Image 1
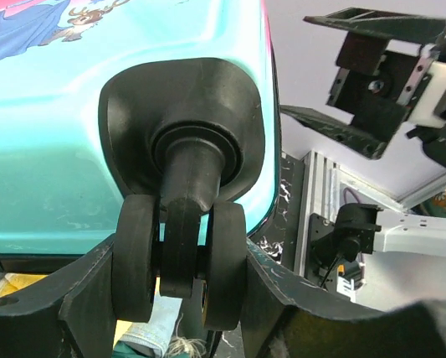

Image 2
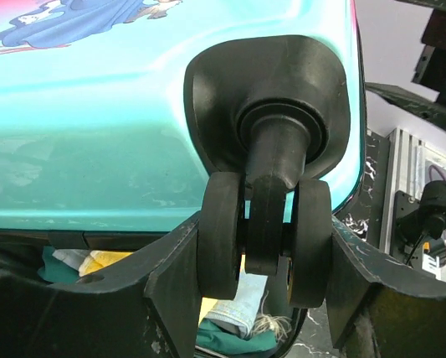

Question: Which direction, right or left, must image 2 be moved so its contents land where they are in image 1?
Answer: left

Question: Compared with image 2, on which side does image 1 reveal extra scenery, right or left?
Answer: right

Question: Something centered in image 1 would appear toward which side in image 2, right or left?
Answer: right

